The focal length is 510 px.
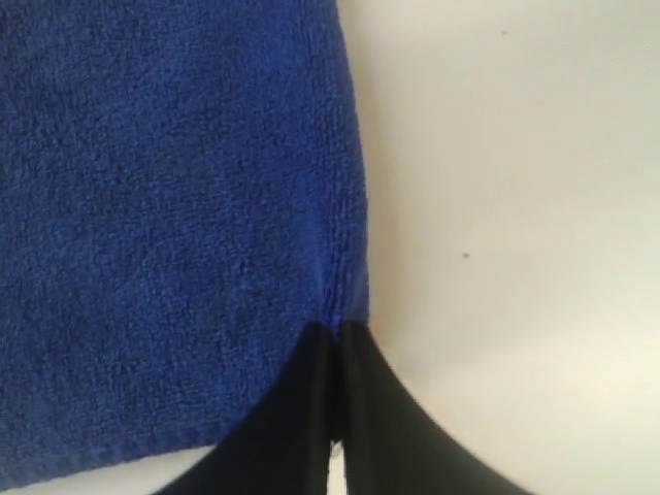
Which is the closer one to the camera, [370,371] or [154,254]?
[370,371]

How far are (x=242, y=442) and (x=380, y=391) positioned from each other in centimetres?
2.5

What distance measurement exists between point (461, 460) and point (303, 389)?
0.029 metres

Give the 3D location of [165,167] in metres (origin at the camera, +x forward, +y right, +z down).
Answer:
(0.135, -0.043, -0.015)

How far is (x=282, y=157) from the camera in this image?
135 millimetres

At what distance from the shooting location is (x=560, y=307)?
0.140 meters

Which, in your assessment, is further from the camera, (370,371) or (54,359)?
(54,359)

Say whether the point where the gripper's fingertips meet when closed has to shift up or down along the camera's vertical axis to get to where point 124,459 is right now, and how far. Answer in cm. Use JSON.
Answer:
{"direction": "down", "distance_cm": 2.8}

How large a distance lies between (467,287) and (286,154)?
0.061 meters

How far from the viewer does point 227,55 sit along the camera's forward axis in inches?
5.41

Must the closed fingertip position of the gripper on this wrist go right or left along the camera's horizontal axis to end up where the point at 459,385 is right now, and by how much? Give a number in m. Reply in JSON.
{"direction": "right", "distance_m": 0.034}

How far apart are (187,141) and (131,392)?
0.217 ft

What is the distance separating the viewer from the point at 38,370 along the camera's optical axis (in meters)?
0.130

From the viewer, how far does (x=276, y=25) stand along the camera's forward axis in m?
0.135

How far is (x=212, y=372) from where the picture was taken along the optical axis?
13.0 cm

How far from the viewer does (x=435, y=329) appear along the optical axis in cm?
13.7

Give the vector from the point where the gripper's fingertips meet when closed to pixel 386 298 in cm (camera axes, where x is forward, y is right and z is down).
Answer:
(1.7, 1.4, -1.2)

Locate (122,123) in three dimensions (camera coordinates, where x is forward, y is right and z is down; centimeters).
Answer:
(13.6, -5.5, -2.7)

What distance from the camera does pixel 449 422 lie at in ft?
0.448

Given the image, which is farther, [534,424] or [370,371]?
[534,424]

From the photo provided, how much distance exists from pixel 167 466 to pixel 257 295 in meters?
0.051

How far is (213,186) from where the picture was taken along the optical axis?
13.5cm

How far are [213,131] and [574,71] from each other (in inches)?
3.96

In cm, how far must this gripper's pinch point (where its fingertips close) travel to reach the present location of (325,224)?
3.4

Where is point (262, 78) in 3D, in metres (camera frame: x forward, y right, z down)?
(0.136, -0.018, -0.039)
